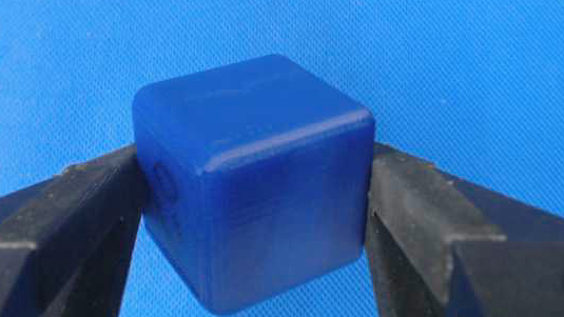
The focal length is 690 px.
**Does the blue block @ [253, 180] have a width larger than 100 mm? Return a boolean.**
false

